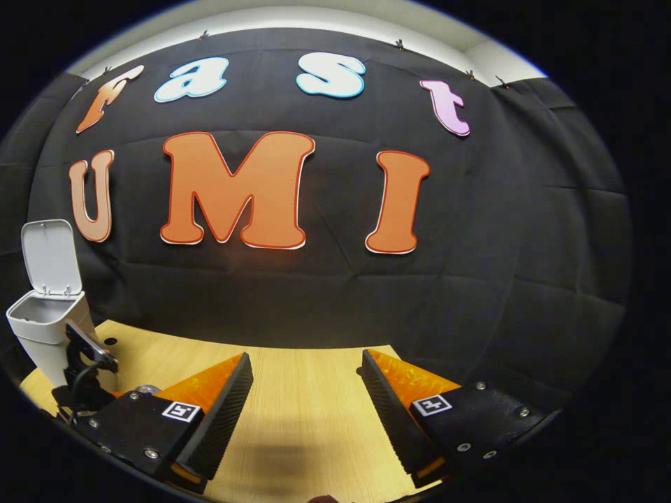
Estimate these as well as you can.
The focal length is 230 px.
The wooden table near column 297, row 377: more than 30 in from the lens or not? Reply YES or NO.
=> NO
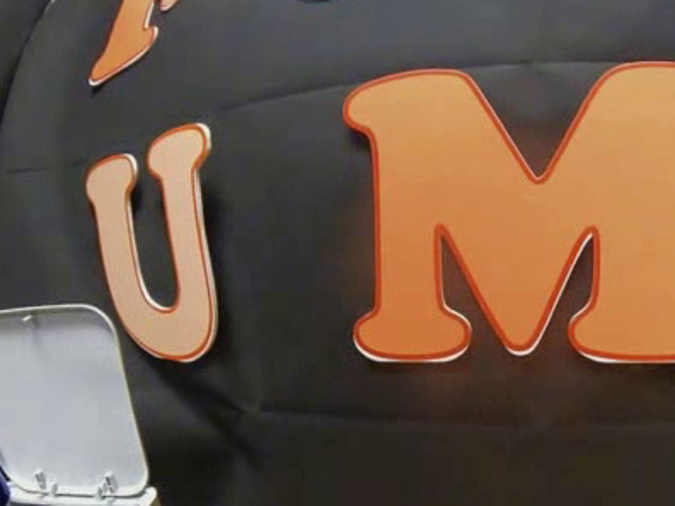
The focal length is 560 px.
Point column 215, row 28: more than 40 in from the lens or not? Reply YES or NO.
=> NO
